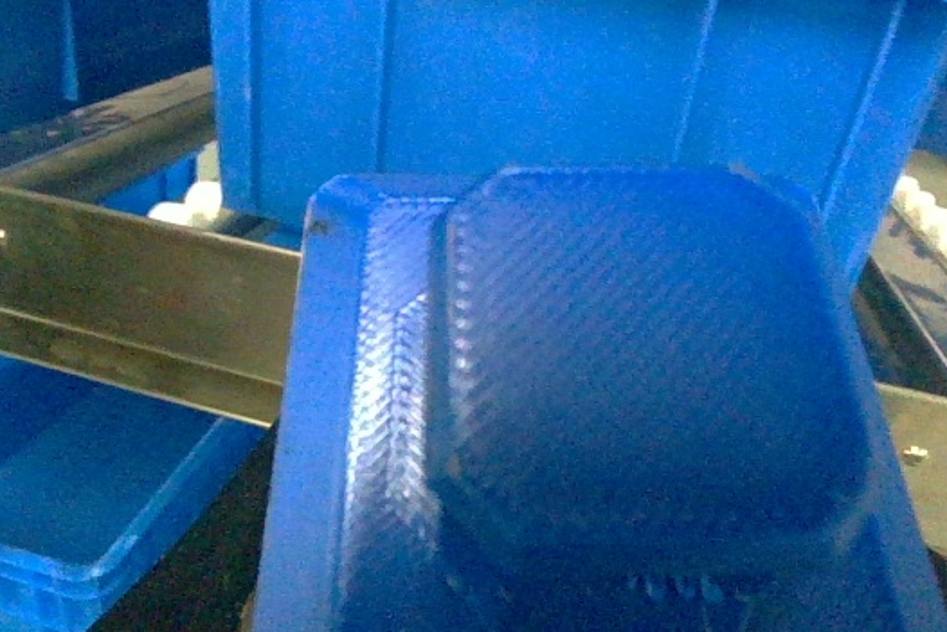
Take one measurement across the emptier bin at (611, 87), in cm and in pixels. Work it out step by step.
Actual size ≈ 31.0 cm
Opposite edges: (214, 39), (916, 125)
Size in pixels = sqrt((916 - 214)^2 + (125 - 39)^2) = 707 px
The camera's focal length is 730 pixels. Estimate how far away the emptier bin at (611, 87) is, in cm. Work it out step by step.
Distance = focal length * actual size / size in pixels = 730 * 31.0 / 707 = 32.0 cm
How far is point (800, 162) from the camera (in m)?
0.31
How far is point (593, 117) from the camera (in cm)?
31.7
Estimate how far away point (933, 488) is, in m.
0.28
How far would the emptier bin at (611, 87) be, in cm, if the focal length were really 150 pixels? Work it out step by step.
Distance = focal length * actual size / size in pixels = 150 * 31.0 / 707 = 6.6 cm
